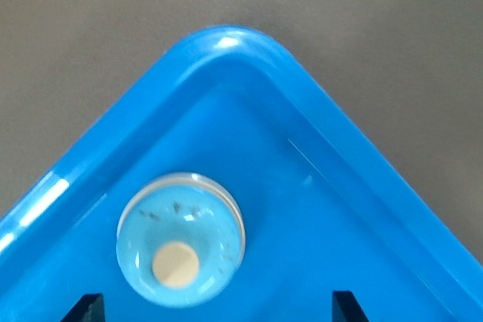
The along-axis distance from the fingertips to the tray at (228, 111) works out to 4.4 centimetres.
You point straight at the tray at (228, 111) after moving 0.4 centimetres to the right and 7.9 centimetres up.
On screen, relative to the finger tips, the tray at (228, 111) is higher.
